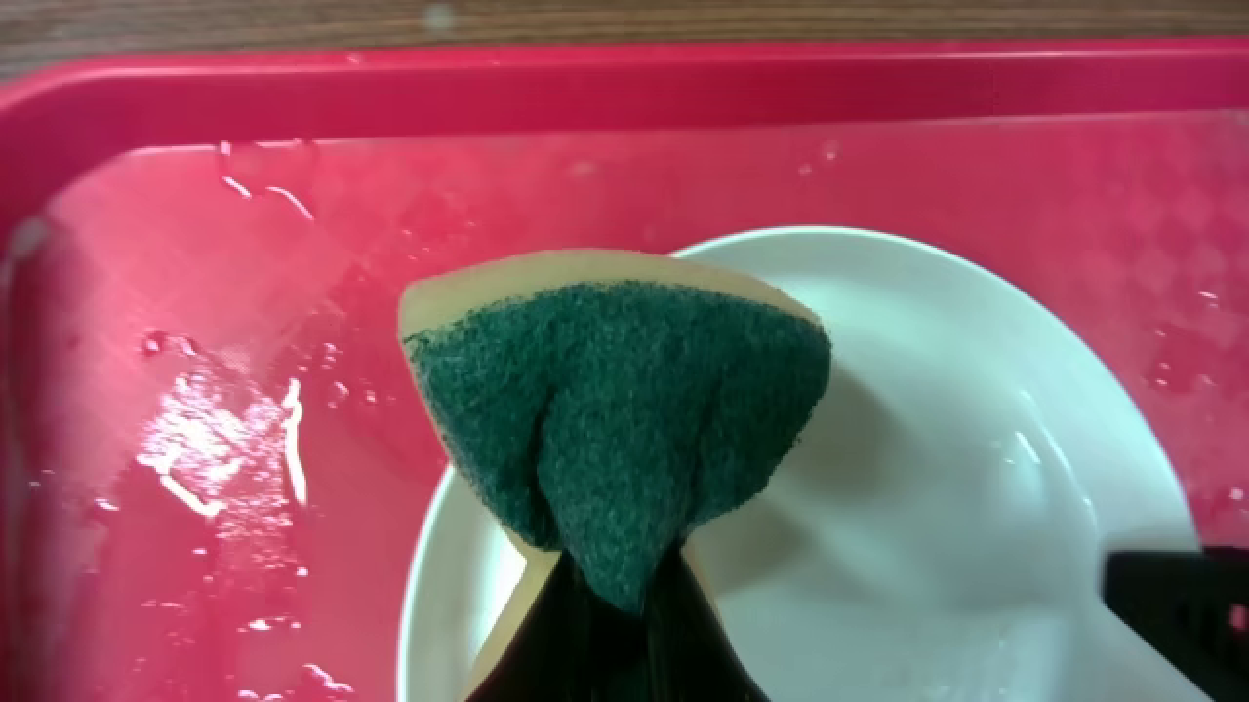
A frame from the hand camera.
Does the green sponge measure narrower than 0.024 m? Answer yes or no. No.
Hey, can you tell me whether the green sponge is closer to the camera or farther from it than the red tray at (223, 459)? Closer.
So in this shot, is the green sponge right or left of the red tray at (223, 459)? Right.
